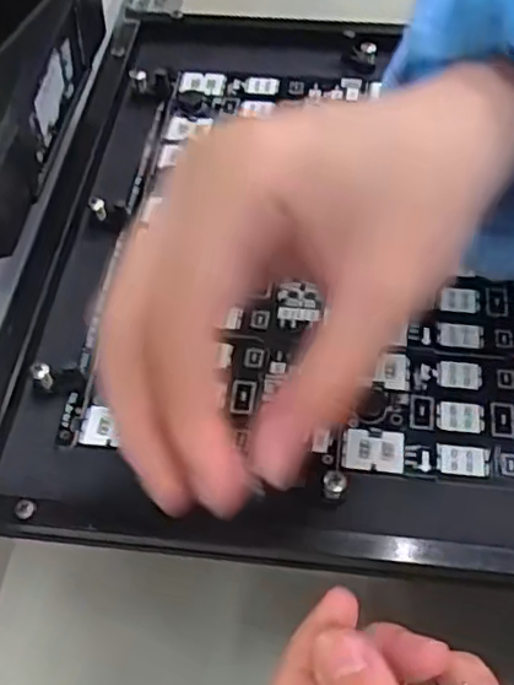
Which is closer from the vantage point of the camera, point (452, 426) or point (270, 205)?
point (270, 205)

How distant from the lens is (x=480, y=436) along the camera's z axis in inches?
10.01

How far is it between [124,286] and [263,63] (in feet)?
0.89

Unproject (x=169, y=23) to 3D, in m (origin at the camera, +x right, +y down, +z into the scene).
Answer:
(-0.047, -0.171, 0.402)

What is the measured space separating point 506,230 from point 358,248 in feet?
0.28

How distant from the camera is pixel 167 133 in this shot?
362 mm

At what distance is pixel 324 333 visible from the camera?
16.4 centimetres

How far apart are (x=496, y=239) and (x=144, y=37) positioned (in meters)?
0.26

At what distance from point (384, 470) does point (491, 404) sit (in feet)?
0.17

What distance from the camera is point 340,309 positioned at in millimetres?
162

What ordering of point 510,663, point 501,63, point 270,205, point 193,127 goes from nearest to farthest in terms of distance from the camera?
point 270,205 < point 501,63 < point 510,663 < point 193,127

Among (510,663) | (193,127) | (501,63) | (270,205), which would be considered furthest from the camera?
(193,127)

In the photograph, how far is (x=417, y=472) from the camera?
0.25 meters

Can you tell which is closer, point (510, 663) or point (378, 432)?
point (378, 432)

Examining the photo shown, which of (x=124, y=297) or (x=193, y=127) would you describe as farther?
(x=193, y=127)

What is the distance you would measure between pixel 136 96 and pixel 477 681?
319 millimetres

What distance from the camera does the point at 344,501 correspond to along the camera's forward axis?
0.761ft

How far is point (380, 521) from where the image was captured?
0.750ft

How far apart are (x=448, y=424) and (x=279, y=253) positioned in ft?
0.43

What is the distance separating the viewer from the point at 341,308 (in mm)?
162

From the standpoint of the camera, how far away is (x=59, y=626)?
304mm

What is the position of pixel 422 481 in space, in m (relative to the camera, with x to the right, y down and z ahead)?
(0.060, 0.051, 0.244)

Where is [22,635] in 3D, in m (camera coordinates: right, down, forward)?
(-0.105, 0.132, 0.300)
